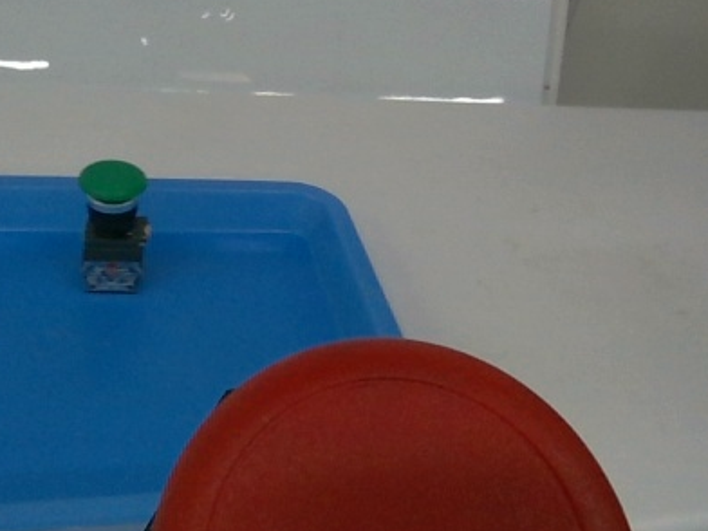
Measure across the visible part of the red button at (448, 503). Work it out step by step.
True span ~ 4.1 cm
Edges: (159, 503), (620, 503)
Span in the image = 620 - 159 = 461 px
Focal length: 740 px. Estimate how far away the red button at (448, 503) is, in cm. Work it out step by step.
Distance = focal length * true span / span in the image = 740 * 4.1 / 461 = 6.6 cm
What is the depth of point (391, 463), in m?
0.07
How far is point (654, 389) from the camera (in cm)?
45.7
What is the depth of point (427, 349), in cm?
7.3
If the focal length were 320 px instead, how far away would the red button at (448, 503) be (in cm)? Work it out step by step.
Distance = focal length * true span / span in the image = 320 * 4.1 / 461 = 2.8 cm
